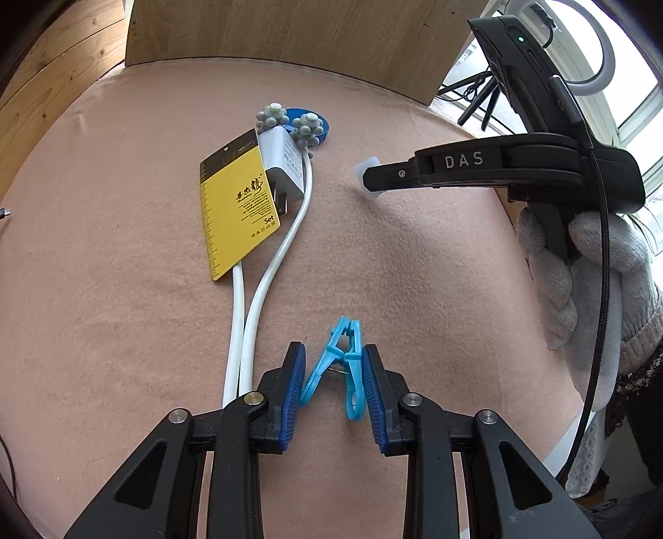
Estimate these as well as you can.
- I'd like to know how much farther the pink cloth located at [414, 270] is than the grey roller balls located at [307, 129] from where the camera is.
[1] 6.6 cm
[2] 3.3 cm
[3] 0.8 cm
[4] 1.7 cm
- [2]
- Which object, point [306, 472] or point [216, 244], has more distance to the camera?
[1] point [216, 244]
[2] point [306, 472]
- [1]
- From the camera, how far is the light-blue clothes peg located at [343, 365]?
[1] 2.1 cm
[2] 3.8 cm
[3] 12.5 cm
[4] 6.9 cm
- [3]
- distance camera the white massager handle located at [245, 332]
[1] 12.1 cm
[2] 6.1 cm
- [1]
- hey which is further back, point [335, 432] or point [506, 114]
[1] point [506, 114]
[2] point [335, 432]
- [1]
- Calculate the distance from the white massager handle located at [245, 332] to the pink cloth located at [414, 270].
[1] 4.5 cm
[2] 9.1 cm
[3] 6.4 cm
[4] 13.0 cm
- [4]
